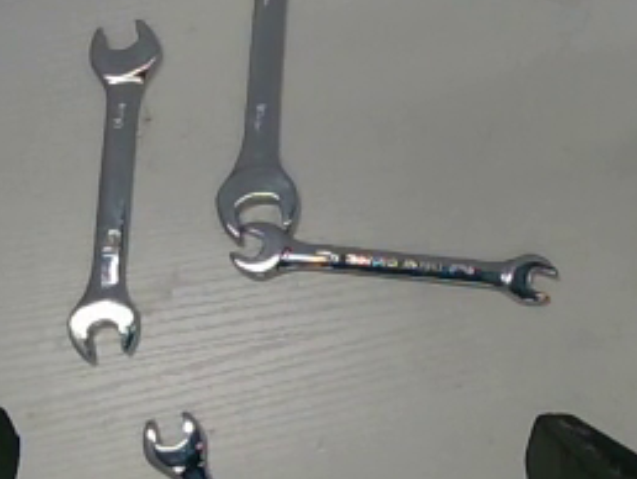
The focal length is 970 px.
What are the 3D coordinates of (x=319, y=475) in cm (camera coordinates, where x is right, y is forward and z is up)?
(0.0, 38.1, -9.4)

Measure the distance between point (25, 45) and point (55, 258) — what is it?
4.19 inches

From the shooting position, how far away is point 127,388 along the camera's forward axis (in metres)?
0.397

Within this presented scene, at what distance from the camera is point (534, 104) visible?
16.85 inches

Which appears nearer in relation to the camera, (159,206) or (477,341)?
(477,341)

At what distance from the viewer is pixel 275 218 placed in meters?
0.418

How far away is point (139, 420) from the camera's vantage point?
15.43 inches

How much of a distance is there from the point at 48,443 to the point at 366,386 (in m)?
0.133

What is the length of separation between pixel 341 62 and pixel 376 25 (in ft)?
0.079

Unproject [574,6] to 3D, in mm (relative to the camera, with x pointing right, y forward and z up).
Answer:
(114, 443, 104)

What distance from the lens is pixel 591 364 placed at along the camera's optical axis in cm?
38.9

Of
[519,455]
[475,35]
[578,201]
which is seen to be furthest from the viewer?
[475,35]

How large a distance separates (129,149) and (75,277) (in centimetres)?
6.3

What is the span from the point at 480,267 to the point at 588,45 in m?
0.115

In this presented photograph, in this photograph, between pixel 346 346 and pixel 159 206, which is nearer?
pixel 346 346

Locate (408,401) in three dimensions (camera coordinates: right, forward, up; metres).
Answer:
(0.036, 0.388, -0.066)

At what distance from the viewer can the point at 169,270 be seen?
413 millimetres

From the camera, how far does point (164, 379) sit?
39.7 cm

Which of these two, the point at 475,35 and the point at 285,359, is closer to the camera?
the point at 285,359

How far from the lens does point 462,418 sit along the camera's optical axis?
0.385m

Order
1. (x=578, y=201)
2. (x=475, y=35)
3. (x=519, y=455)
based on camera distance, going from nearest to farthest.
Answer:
(x=519, y=455) < (x=578, y=201) < (x=475, y=35)

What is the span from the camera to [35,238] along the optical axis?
42.2cm

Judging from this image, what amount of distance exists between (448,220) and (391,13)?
10.3 centimetres
